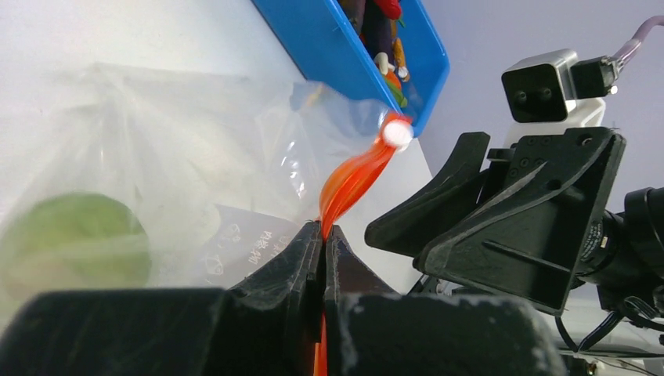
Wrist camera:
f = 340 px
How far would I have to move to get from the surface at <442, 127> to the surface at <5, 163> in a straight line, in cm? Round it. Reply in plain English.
Roughly 75 centimetres in a straight line.
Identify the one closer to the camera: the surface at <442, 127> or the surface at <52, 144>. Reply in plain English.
That's the surface at <52, 144>.
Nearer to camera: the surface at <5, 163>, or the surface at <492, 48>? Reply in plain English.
The closer one is the surface at <5, 163>.
